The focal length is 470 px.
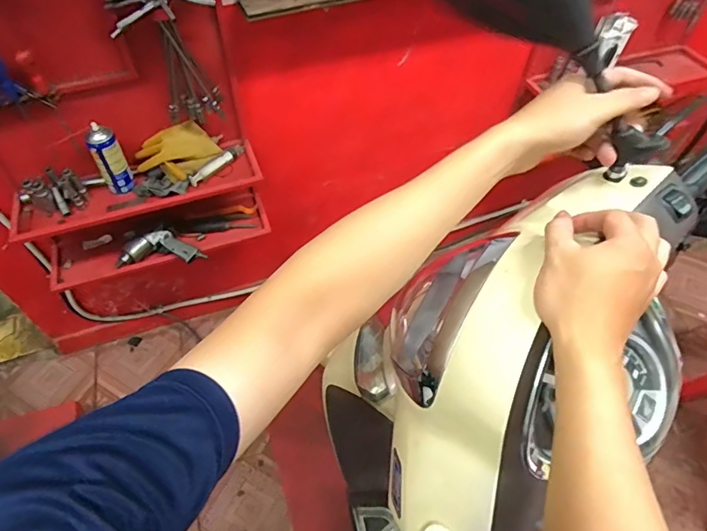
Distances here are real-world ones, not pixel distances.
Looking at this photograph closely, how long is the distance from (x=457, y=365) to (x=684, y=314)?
71.71 inches

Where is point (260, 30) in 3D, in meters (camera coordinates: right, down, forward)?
(-0.228, -0.568, 1.119)

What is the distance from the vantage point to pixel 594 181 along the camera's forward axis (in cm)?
48.8

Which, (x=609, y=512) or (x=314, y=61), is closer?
(x=609, y=512)

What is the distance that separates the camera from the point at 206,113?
115.0 centimetres

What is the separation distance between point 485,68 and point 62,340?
1.819 metres

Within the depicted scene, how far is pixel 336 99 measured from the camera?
1438 millimetres

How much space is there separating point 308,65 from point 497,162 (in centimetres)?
103.9

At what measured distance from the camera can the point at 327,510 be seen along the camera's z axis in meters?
1.464

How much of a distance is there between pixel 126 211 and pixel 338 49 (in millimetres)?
722

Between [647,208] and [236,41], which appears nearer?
[647,208]

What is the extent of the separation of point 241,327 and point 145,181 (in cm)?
96.8

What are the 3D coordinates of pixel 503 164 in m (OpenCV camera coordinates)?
(0.129, -0.088, 0.420)

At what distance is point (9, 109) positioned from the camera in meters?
1.063

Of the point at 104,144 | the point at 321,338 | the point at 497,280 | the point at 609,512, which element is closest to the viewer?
the point at 609,512

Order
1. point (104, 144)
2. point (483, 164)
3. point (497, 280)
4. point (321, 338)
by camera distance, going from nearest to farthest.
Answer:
point (321, 338) < point (483, 164) < point (497, 280) < point (104, 144)

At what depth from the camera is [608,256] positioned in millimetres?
362

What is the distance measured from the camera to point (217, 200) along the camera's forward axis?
1280mm

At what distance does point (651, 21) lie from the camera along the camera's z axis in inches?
58.96

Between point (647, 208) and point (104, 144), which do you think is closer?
point (647, 208)

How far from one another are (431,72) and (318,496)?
52.86 inches

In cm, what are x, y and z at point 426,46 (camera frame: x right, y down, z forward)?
(19.8, -60.8, 131.8)

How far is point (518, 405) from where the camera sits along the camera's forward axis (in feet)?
1.211
